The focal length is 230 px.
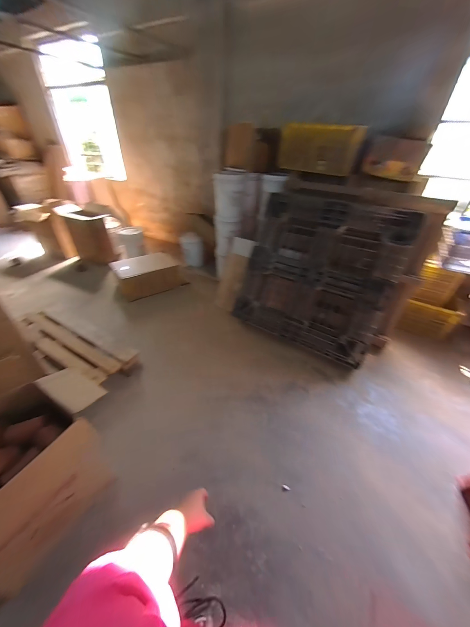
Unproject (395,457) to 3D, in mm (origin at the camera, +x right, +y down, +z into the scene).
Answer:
(849, 762, 1212)

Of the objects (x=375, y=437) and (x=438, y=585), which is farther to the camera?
(x=375, y=437)

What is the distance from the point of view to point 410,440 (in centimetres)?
130.5

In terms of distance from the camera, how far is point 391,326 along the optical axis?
68.31 inches

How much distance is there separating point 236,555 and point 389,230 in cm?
192.7

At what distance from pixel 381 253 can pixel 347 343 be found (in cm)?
67.2

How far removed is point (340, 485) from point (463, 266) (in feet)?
5.704

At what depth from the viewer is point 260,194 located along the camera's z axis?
85.93 inches

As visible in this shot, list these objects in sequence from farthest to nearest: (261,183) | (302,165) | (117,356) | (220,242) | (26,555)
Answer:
1. (220,242)
2. (261,183)
3. (302,165)
4. (117,356)
5. (26,555)

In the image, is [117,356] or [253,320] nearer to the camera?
[117,356]

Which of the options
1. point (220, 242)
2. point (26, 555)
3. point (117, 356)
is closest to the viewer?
point (26, 555)

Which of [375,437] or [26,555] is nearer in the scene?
[26,555]

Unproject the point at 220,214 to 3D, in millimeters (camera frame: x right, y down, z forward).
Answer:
(-148, -992, 2310)

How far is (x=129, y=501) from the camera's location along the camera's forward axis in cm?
104.4

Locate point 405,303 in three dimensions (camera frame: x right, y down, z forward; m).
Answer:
(1.265, -0.074, 1.699)

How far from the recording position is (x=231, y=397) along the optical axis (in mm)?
1543

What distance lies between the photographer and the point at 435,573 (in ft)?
2.911

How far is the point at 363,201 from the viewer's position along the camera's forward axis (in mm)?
1536

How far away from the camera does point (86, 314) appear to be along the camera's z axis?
2.007 m

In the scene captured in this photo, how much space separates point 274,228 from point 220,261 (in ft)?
2.647

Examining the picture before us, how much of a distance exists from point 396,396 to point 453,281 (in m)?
1.016

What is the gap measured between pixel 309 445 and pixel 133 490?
35.11 inches

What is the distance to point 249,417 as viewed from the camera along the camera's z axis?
1383 millimetres
